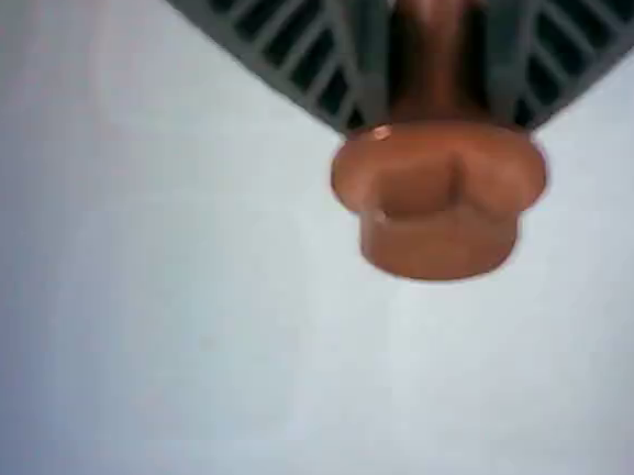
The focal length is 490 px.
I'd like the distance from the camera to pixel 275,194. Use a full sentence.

From the look of it, pixel 275,194 is 7.9 inches from the camera.

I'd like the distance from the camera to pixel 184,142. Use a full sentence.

From the look of it, pixel 184,142 is 7.6 inches from the camera.

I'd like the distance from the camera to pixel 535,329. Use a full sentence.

From the look of it, pixel 535,329 is 8.9 inches from the camera.

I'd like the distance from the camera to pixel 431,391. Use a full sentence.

From the look of it, pixel 431,391 is 9.7 inches from the camera.

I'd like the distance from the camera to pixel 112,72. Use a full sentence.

From the look of it, pixel 112,72 is 7.1 inches from the camera.

